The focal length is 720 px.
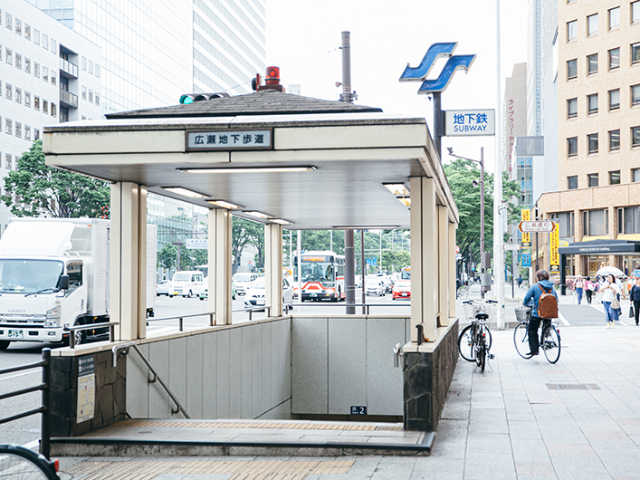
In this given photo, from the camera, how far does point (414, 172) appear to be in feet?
26.0

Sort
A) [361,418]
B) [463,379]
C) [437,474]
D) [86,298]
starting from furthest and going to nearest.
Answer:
[86,298] > [361,418] > [463,379] > [437,474]

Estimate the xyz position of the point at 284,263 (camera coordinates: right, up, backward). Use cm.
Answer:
(-364, -238, -7431)

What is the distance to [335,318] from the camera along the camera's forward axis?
1482 centimetres

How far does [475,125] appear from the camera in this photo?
40.6ft

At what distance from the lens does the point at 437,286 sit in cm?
1231

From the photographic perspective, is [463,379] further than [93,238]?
No

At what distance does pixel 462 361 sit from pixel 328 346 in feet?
9.31

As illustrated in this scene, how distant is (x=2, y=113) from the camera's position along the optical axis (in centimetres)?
5605

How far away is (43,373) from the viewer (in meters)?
6.38

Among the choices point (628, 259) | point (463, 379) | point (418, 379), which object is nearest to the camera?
point (418, 379)

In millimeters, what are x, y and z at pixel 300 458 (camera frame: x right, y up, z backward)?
(-180, -1973, -6500)

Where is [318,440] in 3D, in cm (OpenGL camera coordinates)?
(-2, -188, -675)

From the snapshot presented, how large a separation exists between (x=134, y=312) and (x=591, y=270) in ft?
168

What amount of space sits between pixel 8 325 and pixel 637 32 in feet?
165

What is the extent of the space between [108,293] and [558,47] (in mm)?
51079

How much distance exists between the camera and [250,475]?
5.89 m

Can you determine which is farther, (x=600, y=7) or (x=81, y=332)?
(x=600, y=7)

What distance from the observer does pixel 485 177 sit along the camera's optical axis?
51851mm

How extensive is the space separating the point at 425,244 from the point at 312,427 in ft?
7.90

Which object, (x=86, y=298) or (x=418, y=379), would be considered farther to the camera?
(x=86, y=298)

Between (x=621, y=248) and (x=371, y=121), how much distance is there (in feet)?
152

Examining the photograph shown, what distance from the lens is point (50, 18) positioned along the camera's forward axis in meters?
63.7
